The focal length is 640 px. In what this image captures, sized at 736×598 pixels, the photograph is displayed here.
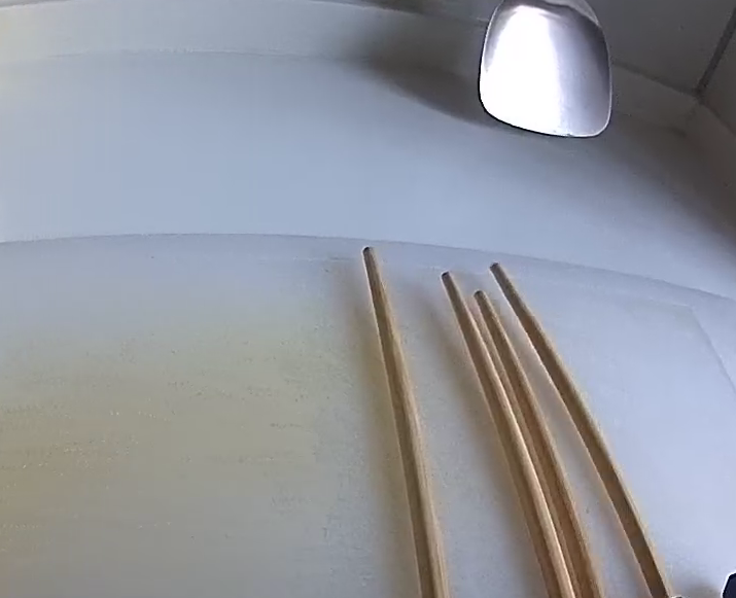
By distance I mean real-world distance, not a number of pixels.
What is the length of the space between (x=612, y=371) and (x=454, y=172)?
0.14 meters

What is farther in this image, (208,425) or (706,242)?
(706,242)

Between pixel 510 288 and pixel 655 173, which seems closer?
pixel 510 288

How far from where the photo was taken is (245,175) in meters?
0.27

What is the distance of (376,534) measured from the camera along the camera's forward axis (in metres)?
0.16

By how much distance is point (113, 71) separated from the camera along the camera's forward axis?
1.082 feet

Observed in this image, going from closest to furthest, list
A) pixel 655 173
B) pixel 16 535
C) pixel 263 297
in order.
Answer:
pixel 16 535, pixel 263 297, pixel 655 173

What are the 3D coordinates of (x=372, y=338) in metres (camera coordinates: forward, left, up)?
(0.206, -0.001, -0.013)

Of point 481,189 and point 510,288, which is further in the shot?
point 481,189

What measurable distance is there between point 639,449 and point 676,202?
254 millimetres

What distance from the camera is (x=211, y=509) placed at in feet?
0.49

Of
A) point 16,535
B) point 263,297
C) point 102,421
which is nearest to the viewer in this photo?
point 16,535

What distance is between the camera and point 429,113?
1.204ft

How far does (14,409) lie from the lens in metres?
0.15

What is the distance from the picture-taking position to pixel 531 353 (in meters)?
0.22

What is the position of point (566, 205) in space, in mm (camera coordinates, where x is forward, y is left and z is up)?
(334, -109, 55)

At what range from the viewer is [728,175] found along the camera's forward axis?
0.47 m

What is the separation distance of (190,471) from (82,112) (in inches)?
8.65

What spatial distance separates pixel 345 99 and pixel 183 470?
0.26 metres

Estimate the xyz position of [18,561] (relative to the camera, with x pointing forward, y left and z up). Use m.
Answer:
(0.125, 0.083, -0.061)

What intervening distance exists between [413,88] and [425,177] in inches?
4.32

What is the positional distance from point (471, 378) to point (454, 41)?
293 millimetres

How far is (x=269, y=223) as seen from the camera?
0.25 meters
